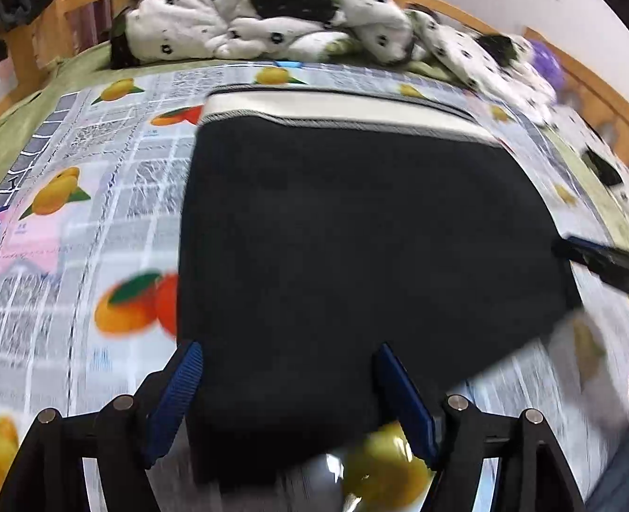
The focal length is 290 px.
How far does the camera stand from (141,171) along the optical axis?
0.22 metres

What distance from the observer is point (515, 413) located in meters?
0.14

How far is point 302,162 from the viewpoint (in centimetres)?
19.2

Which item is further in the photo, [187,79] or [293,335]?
[187,79]

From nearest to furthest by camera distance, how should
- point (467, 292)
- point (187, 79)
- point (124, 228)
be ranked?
point (467, 292) → point (124, 228) → point (187, 79)

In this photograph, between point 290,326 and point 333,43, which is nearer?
point 290,326

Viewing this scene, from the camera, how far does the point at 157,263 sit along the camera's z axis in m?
0.17

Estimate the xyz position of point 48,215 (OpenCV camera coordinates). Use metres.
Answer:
(-0.234, -0.040, 0.175)

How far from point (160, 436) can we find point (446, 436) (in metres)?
0.08

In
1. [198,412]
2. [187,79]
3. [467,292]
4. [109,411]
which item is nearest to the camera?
[109,411]

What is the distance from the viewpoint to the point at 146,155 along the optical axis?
0.773 ft

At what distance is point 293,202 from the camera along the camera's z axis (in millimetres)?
172

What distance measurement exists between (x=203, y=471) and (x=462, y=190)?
0.819 ft

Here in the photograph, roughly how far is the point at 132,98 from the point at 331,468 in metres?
0.47

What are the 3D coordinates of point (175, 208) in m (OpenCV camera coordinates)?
(-0.105, -0.037, 0.201)

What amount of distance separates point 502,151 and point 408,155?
135mm

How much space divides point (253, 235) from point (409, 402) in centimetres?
11.4

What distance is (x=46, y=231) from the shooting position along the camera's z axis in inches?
6.54

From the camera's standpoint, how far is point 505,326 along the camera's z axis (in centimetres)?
15.3

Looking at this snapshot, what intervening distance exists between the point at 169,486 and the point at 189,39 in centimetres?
62.3

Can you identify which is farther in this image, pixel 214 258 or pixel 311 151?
pixel 311 151

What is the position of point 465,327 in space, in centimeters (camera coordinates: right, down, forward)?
(8.9, 4.0, 14.9)

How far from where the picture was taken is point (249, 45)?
1.415ft
